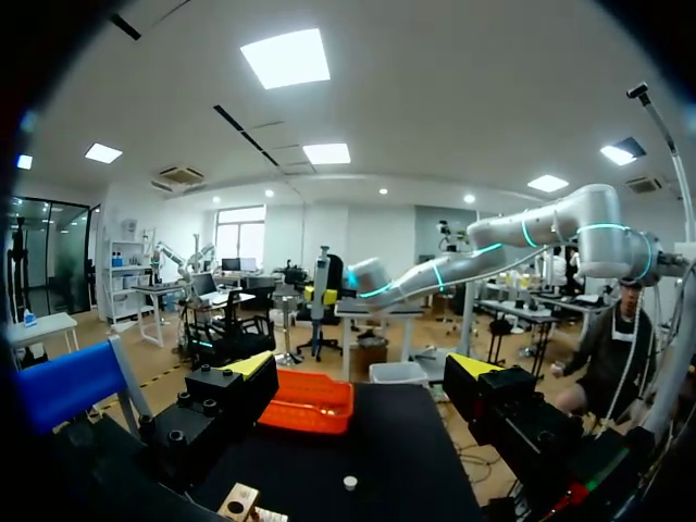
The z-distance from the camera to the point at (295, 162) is 3191 millimeters.
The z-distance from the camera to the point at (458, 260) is 655 millimeters.
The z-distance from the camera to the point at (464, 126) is 1983 millimeters.
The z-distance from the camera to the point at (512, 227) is 496 millimeters.
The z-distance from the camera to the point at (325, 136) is 2450 millimeters.
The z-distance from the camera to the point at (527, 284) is 3555 millimeters.
